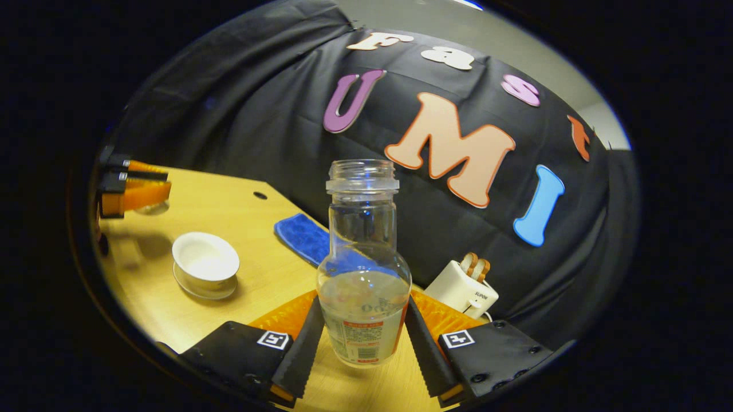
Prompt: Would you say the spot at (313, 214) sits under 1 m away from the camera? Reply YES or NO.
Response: YES

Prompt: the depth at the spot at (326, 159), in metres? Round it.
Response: 0.62 m

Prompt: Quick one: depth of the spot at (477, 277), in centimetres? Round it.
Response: 36 cm

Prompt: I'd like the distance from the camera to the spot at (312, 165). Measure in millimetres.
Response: 643 mm

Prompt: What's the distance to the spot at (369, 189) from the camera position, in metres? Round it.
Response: 0.09 m

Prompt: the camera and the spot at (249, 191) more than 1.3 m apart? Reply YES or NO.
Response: NO

